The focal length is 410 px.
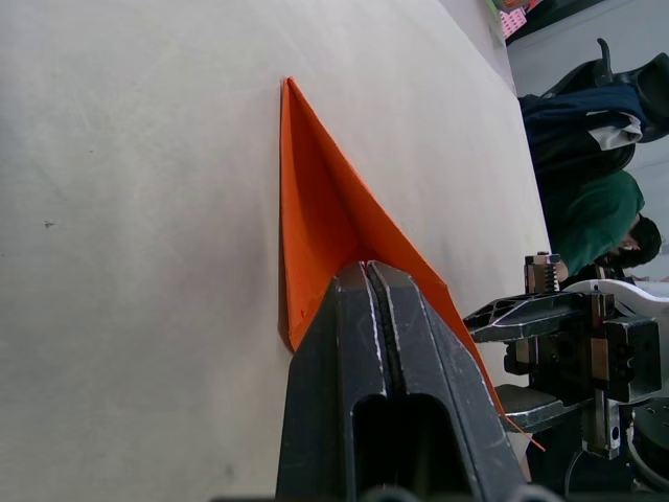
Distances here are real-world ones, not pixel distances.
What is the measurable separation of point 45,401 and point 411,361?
0.08m

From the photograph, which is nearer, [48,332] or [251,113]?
[48,332]

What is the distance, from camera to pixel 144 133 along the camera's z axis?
0.380 ft

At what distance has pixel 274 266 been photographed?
14.1 cm

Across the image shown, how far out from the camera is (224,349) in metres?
0.12

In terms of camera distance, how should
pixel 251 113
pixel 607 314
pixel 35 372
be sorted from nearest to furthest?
1. pixel 35 372
2. pixel 251 113
3. pixel 607 314

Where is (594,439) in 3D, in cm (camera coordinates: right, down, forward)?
(11.9, 8.7, 18.7)

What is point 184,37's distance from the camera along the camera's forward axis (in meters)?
0.13

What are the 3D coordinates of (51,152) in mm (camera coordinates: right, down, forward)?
(-66, -23, 95)

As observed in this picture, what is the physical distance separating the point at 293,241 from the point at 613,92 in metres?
1.11

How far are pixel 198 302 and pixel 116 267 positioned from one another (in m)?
0.02

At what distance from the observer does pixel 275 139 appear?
0.16 meters

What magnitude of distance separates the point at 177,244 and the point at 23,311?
4.0cm

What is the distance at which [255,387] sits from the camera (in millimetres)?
126

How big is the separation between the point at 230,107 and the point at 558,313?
16.9cm

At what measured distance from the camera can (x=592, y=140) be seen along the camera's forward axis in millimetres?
963

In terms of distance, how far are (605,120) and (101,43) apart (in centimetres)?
111.3

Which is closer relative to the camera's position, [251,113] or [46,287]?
[46,287]

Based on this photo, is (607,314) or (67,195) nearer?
(67,195)

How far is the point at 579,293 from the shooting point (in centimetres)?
20.1

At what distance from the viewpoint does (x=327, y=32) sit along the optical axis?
212mm

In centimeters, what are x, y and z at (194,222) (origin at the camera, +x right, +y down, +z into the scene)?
(-4.1, -0.8, 12.2)

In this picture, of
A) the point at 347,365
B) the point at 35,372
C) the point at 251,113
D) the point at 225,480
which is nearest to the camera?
the point at 347,365
